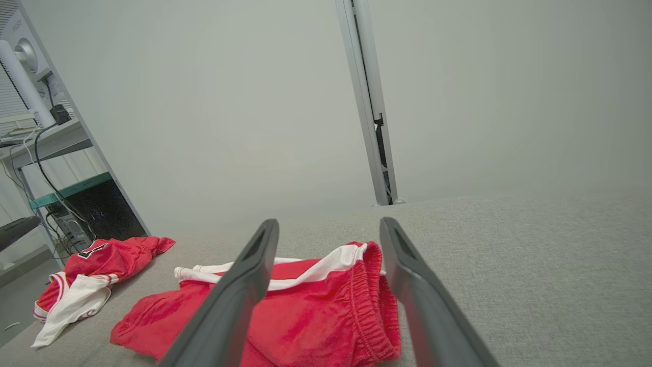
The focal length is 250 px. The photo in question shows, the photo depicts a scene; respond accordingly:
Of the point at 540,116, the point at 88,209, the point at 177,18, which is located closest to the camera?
the point at 540,116

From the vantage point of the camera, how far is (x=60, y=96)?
1.09m

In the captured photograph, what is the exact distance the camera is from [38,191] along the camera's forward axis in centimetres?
128.2

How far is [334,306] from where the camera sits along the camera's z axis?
214 mm

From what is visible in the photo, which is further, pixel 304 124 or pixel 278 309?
pixel 304 124

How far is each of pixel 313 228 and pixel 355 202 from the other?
366 mm

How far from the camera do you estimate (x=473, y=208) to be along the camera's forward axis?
1.290 ft

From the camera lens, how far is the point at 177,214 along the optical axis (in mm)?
976

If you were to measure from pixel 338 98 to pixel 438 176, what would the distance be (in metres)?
0.36

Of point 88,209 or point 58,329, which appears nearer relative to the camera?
point 58,329

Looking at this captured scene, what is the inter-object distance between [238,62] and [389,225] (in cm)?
74.8

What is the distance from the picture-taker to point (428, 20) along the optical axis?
0.58 metres

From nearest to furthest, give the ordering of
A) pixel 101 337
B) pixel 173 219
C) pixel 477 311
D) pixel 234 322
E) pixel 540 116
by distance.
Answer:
pixel 234 322 → pixel 477 311 → pixel 101 337 → pixel 540 116 → pixel 173 219

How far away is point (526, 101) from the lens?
596mm

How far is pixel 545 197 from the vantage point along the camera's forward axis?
15.08 inches

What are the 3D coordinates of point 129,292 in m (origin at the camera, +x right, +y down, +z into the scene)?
(-0.319, 0.181, 0.406)

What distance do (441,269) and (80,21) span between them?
116.9 cm

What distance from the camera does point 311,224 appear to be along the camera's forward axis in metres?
0.47

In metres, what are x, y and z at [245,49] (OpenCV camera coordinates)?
(-0.214, -0.365, 0.687)

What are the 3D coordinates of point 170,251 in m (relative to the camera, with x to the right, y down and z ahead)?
(-0.321, 0.143, 0.524)

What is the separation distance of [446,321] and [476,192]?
2.490 feet

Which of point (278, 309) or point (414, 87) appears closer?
point (278, 309)

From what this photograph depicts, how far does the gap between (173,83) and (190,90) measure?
5.8cm
